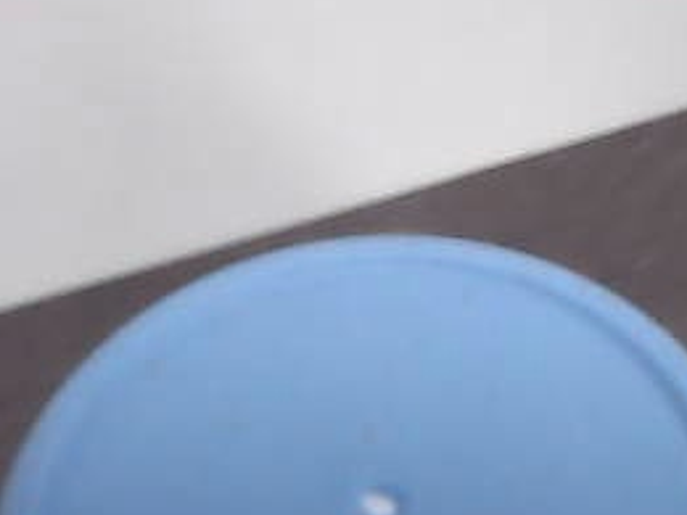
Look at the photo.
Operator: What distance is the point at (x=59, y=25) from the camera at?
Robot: Around 0.649 m.
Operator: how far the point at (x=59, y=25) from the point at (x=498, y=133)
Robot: Around 0.275 m.
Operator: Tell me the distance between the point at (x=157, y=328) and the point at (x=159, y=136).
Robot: Around 0.610 m.
